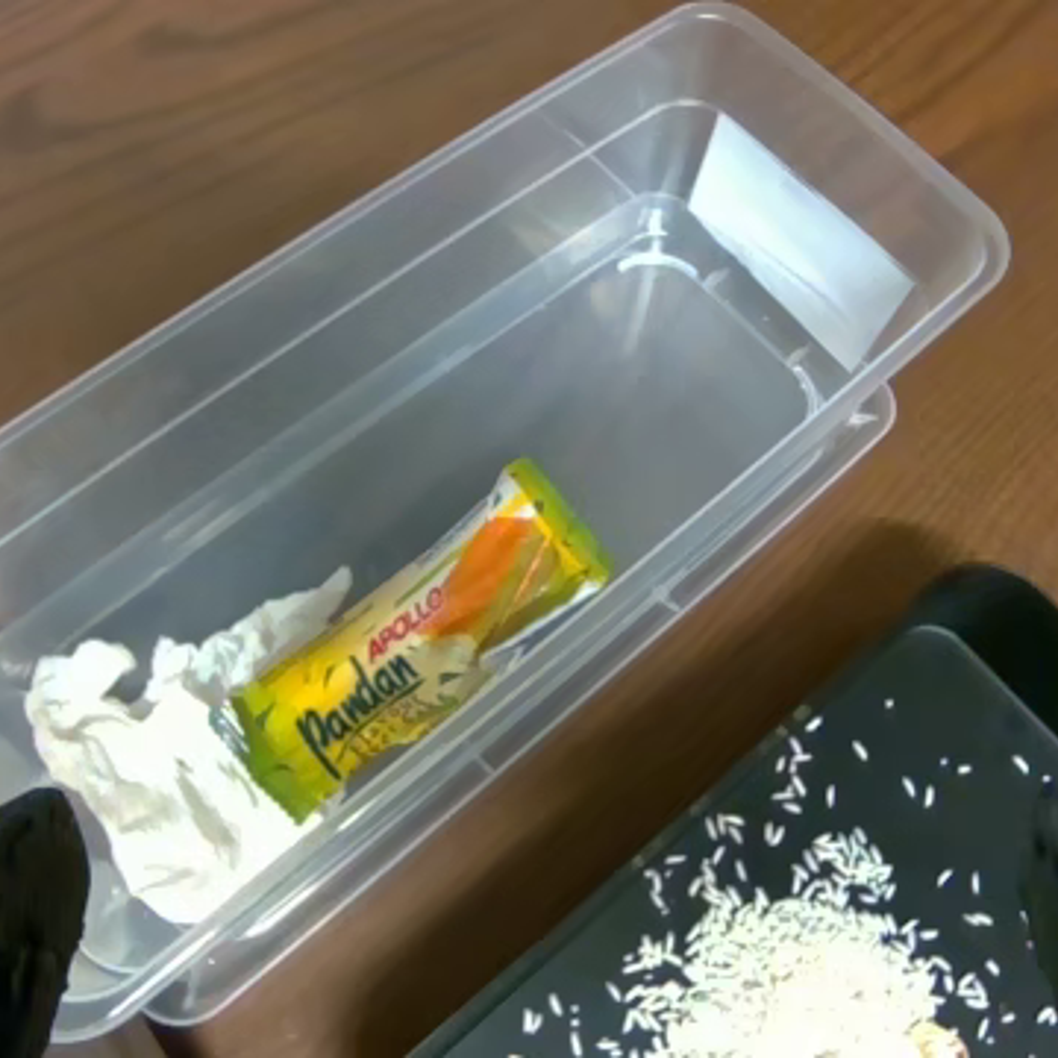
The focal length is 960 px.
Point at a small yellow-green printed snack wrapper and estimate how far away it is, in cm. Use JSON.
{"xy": [383, 677], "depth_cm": 30.1}
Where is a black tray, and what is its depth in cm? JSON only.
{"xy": [991, 706], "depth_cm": 32.3}
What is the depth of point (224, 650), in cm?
29.1
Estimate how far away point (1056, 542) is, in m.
0.35
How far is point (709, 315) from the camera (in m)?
0.38
